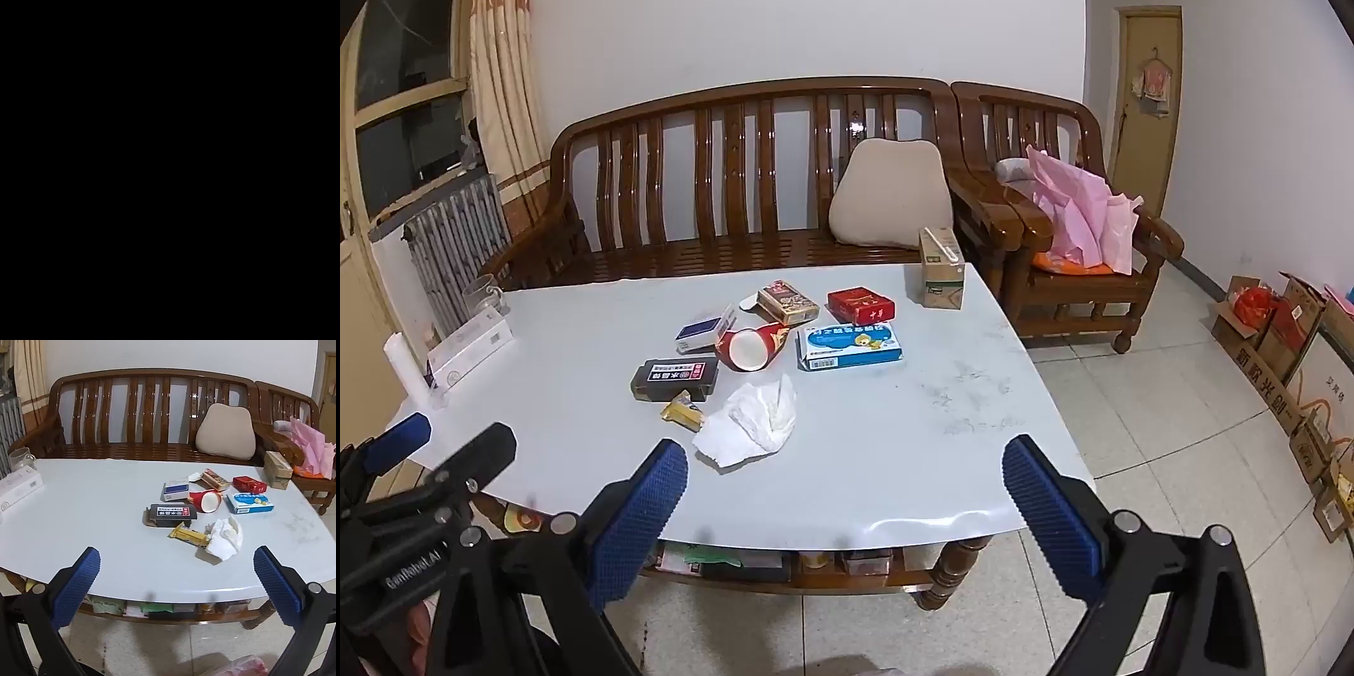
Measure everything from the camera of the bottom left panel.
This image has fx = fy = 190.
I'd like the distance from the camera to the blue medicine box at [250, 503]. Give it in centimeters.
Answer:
44.2
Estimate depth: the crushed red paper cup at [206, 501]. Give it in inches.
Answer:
16.7
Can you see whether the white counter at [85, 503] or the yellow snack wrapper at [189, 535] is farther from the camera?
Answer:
white counter
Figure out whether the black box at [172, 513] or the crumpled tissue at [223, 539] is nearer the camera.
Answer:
crumpled tissue
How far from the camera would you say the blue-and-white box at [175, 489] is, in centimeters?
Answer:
45.9
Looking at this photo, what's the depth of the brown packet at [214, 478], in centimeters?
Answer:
50.5
